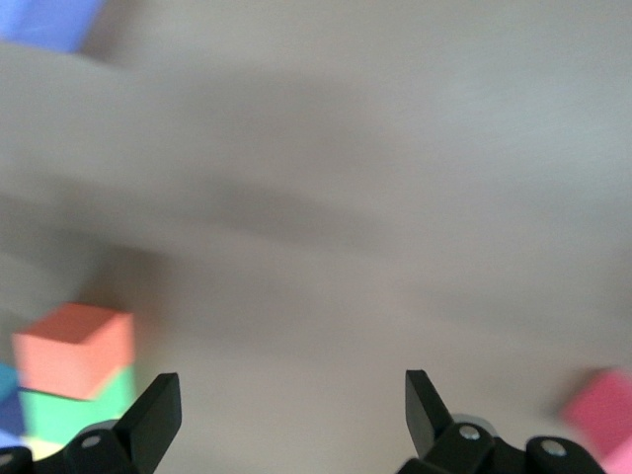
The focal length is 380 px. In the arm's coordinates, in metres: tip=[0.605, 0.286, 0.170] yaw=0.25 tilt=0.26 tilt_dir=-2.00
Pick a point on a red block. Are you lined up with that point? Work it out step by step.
Red block: at (599, 412)
Spot straight below the gripper: (337, 246)
Error right in the picture ≈ 0.219 m
Error up in the picture ≈ -0.125 m
Picture right, in the arm's axes = (cos(yaw), sin(yaw)) = (cos(0.25), sin(0.25)) = (0.969, 0.247)
Picture up, in the arm's axes = (-sin(yaw), cos(yaw)) = (-0.247, 0.969)
Move = error right · picture right + error up · picture up = 0.219 · (0.969, 0.247) + (-0.125) · (-0.247, 0.969) = (0.243, -0.067) m
Target = tip + move = (0.605, 0.286) + (0.243, -0.067) = (0.848, 0.219) m
Length of the move = √(0.243² + (-0.067)²) = 0.252 m
Lined up (within 0.02 m)? 0.252 ≥ 0.02, so no
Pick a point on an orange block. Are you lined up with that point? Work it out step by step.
Orange block: at (69, 353)
Spot straight below the gripper: (337, 246)
Error right in the picture ≈ -0.220 m
Error up in the picture ≈ -0.083 m
Picture right, in the arm's axes = (cos(yaw), sin(yaw)) = (cos(0.25), sin(0.25)) = (0.969, 0.247)
Picture up, in the arm's axes = (-sin(yaw), cos(yaw)) = (-0.247, 0.969)
Move = error right · picture right + error up · picture up = -0.220 · (0.969, 0.247) + (-0.083) · (-0.247, 0.969) = (-0.193, -0.135) m
Target = tip + move = (0.605, 0.286) + (-0.193, -0.135) = (0.412, 0.151) m
Length of the move = √((-0.193)² + (-0.135)²) = 0.236 m
Lined up (within 0.02 m)? 0.236 ≥ 0.02, so no
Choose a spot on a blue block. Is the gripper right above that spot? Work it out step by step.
Blue block: at (55, 25)
Spot straight below the gripper: (337, 246)
Error right in the picture ≈ -0.214 m
Error up in the picture ≈ 0.174 m
Picture right, in the arm's axes = (cos(yaw), sin(yaw)) = (cos(0.25), sin(0.25)) = (0.969, 0.247)
Picture up, in the arm's axes = (-sin(yaw), cos(yaw)) = (-0.247, 0.969)
Move = error right · picture right + error up · picture up = -0.214 · (0.969, 0.247) + 0.174 · (-0.247, 0.969) = (-0.250, 0.116) m
Target = tip + move = (0.605, 0.286) + (-0.250, 0.116) = (0.355, 0.402) m
Length of the move = √((-0.250)² + 0.116²) = 0.276 m
Lined up (within 0.02 m)? 0.276 ≥ 0.02, so no
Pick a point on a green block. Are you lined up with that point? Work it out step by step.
Green block: at (55, 419)
Spot straight below the gripper: (337, 246)
Error right in the picture ≈ -0.255 m
Error up in the picture ≈ -0.160 m
Picture right, in the arm's axes = (cos(yaw), sin(yaw)) = (cos(0.25), sin(0.25)) = (0.969, 0.247)
Picture up, in the arm's axes = (-sin(yaw), cos(yaw)) = (-0.247, 0.969)
Move = error right · picture right + error up · picture up = -0.255 · (0.969, 0.247) + (-0.160) · (-0.247, 0.969) = (-0.208, -0.218) m
Target = tip + move = (0.605, 0.286) + (-0.208, -0.218) = (0.397, 0.068) m
Length of the move = √((-0.208)² + (-0.218)²) = 0.301 m
Lined up (within 0.02 m)? 0.301 ≥ 0.02, so no
